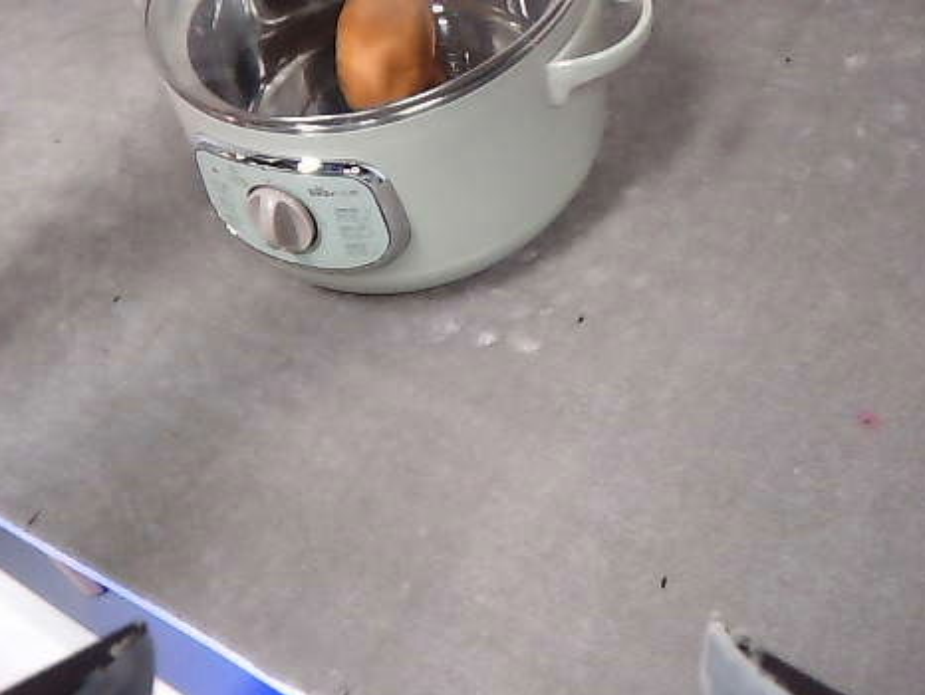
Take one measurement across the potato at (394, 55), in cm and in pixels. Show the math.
True size ≈ 5.7 cm
Edge pixels: (336, 55), (437, 55)
Size in the image = 437 - 336 = 101 px
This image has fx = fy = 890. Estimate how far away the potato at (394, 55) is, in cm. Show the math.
Depth = focal length · true size / size in the image = 890 · 5.7 / 101 = 50.2 cm
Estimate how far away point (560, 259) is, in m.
0.528
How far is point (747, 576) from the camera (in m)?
0.415
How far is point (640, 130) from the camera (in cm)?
56.7
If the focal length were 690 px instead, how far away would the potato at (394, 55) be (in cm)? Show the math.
Depth = focal length · true size / size in the image = 690 · 5.7 / 101 = 38.9 cm
